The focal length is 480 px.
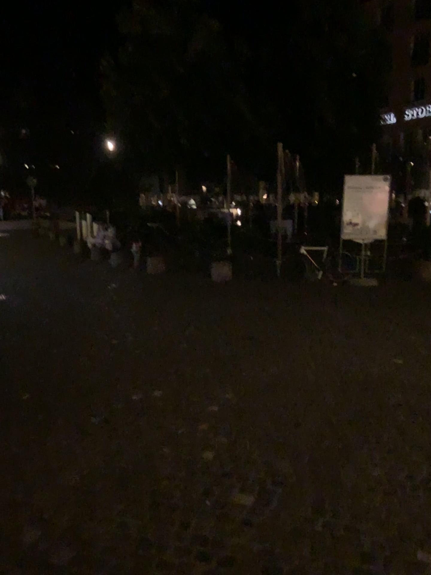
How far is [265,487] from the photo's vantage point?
9.40 feet

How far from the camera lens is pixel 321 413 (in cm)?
385

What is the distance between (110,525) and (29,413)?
1.84 meters

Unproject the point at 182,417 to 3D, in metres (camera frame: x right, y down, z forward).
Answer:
(-0.26, 1.10, 3.88)

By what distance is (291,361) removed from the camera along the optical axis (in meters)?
4.97

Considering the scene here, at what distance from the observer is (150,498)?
9.15 ft

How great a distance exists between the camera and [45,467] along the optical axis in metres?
3.19

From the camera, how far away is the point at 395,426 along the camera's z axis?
141 inches

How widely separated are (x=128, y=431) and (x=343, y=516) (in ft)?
5.75

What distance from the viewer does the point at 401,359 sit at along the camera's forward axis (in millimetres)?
4844

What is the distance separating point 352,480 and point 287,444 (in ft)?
1.84

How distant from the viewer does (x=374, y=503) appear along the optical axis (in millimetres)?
2701

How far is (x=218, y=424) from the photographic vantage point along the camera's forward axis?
374cm

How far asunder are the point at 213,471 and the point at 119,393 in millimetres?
1622

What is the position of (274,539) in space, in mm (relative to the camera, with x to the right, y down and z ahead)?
(298, 1294, 2414)

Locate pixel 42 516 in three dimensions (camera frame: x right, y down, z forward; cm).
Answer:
(-95, 129, 265)
